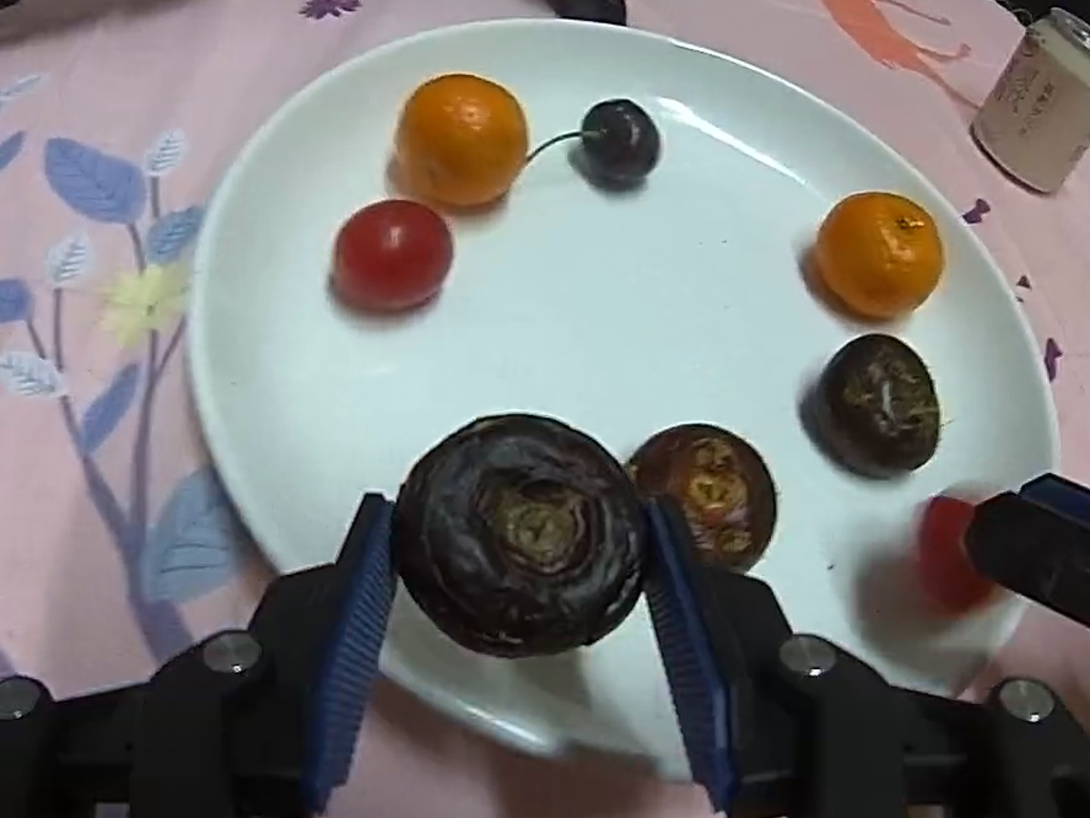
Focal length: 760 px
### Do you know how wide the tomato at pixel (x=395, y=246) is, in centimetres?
Around 3.2 cm

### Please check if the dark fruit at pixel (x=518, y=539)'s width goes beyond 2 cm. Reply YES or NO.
YES

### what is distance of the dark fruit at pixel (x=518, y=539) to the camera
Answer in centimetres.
Around 10.8 cm

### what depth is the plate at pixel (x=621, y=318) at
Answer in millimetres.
Around 222 mm

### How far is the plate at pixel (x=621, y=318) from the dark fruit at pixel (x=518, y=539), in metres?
Around 0.123 m

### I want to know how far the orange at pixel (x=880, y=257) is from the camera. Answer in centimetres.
Around 22.0 cm

